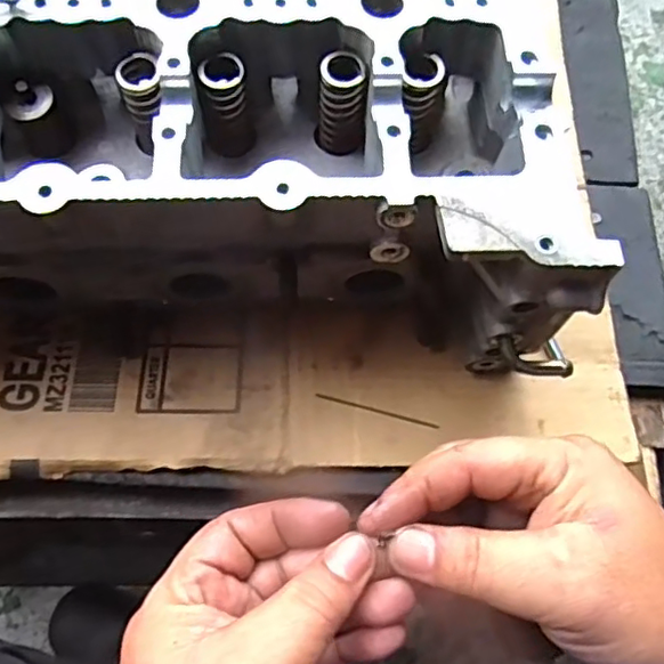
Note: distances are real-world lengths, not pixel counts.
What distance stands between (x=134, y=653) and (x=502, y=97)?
0.281m

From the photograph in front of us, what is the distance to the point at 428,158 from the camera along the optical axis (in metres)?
0.364

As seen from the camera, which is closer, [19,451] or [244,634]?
[244,634]

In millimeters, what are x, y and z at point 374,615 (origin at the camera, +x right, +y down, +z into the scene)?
(16, 103, 244)

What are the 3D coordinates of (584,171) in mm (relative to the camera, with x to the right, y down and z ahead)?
(170, -108, 449)

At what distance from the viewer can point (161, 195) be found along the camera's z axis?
0.892 ft

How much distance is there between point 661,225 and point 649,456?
639 mm

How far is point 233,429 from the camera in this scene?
1.209 ft

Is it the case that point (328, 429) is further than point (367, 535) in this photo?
Yes

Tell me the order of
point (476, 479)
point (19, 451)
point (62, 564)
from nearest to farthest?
point (476, 479)
point (19, 451)
point (62, 564)

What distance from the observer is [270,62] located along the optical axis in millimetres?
333

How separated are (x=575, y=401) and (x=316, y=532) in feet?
0.648

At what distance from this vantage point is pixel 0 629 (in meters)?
0.712

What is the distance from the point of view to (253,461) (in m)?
0.360

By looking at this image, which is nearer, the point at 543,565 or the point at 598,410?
the point at 543,565

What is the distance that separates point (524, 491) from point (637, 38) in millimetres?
1031

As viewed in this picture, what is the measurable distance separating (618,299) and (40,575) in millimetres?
584

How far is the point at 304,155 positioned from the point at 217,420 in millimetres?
153

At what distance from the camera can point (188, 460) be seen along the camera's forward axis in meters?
0.361

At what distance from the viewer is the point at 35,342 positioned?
0.389 meters

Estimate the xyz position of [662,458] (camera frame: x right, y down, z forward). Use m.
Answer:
(0.196, 0.075, 0.395)

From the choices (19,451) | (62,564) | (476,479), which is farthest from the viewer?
(62,564)

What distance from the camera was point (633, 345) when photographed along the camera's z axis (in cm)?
40.4
